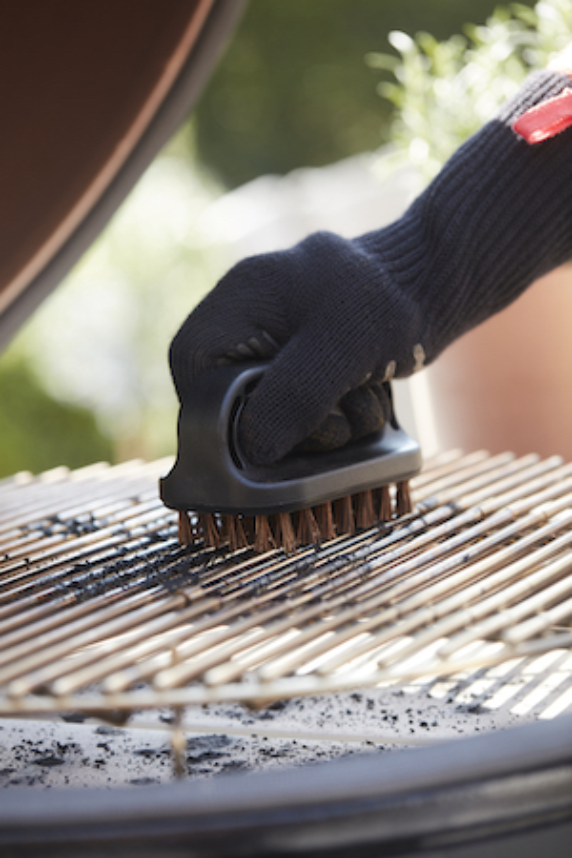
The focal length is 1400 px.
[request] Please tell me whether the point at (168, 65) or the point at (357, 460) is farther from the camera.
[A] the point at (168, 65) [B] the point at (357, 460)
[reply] A
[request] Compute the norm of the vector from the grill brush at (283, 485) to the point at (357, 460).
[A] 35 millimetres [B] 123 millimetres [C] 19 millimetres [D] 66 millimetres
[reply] D
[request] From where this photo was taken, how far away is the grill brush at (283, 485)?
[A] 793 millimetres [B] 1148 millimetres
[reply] A
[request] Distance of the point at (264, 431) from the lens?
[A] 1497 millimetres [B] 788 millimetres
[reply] B
